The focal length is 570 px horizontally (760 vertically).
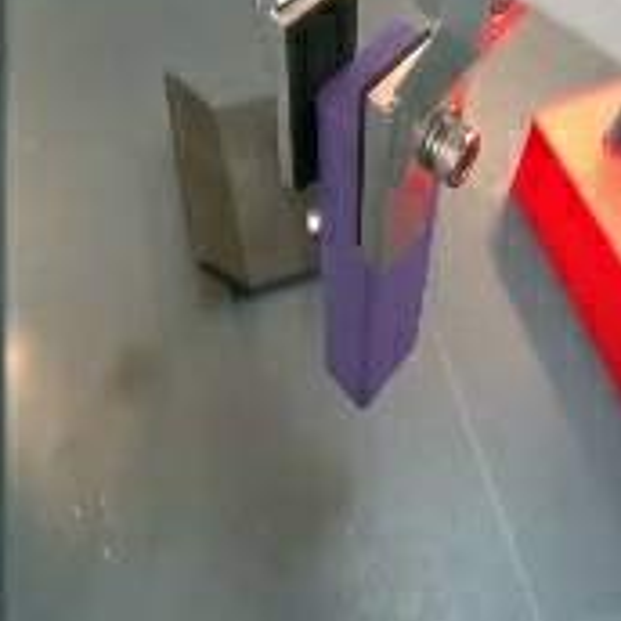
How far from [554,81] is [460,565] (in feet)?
0.956

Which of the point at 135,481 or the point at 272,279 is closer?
the point at 135,481

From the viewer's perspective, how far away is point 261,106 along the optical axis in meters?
0.399

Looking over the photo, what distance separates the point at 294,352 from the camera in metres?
0.326

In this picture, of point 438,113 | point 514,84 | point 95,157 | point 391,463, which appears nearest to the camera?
point 438,113

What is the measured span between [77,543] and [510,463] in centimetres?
22.4

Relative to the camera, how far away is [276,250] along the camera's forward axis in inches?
13.69

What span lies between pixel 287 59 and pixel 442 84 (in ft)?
0.148

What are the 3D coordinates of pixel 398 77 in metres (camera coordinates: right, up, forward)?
(0.020, 0.039, 0.124)

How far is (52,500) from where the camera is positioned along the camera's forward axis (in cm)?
29.0

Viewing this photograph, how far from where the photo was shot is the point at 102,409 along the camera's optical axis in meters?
0.311

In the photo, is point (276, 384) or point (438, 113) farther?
point (276, 384)

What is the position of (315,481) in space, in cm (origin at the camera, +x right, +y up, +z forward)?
(0.3, -6.7, 29.4)

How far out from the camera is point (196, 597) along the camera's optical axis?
27.1cm

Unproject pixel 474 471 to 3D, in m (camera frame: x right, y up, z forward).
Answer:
(0.087, -0.064, 0.297)

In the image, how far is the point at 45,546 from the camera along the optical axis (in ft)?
0.920

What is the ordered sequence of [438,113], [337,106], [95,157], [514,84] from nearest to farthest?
[438,113] < [337,106] < [95,157] < [514,84]

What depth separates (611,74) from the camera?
0.428 meters

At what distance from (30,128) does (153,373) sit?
18.1 cm

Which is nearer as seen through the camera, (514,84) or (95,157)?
(95,157)

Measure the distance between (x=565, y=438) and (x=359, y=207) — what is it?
0.211m

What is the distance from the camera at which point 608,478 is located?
0.295 m

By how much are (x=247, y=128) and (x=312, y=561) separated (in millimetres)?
223
